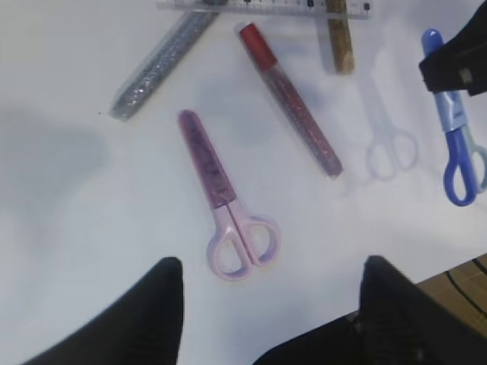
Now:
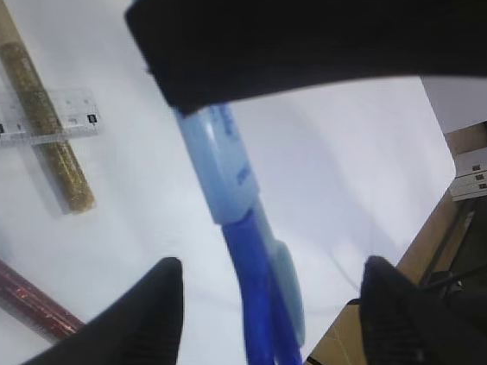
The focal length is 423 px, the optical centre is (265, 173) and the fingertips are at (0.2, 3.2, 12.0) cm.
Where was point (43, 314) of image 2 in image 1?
[307, 127]
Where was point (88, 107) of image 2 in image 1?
out of view
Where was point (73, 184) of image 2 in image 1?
[343, 53]
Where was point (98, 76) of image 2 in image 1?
out of view
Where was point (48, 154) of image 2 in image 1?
[333, 28]
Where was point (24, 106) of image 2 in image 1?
out of view
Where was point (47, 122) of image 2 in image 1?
[338, 4]
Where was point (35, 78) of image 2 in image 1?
out of view
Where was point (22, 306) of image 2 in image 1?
[295, 113]
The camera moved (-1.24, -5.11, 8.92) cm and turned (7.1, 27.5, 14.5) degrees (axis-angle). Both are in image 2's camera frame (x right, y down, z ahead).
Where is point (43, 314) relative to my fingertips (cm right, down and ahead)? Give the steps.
Match in image 1: (307, 127)
Lens distortion: small
With the camera's turn undone = (307, 127) rotated by (-7.1, -27.5, -14.5) degrees = (91, 196)
Parallax in y = 196 − 314 = -118 px
Pixels from centre = 196 − 173 = 23 px
Depth = (focal length × move down − pixels from centre × move ahead) / parallax = (423 × (-5.11) − 23 × 8.92) / (-118) = (-2161.53 − 205.16) / (-118) = -2366.69 / (-118) = 20.1 cm
Right of the camera = (x − centre x) × depth / focal length = (43 − 265) × 20.1 / 423 = -10.5 cm
Down from the camera = (y − centre y) × depth / focal length = (314 − 173) × 20.1 / 423 = 6.7 cm
From the fingertips = (right, down, depth) − fingertips = (-10.5, 6.7, 20.1) − (0.2, 3.2, 12.0) = (-10.7, 3.5, 8.1) cm
Between the fingers? no
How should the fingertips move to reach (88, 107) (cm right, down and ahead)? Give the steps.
Match in image 1: out of view, so can't triangulate
Depth ≈ 24.9 cm
Right of the camera = (x − centre x) × depth / focal length = (88 − 265) × 24.9 / 423 = -10.4 cm
Down from the camera = (y − centre y) × depth / focal length = (107 − 173) × 24.9 / 423 = -3.9 cm
From the fingertips = (right, down, depth) − fingertips = (-10.4, -3.9, 24.9) − (0.2, 3.2, 12.0) = (-10.6, -7.1, 12.9) cm
Between the fingers? no
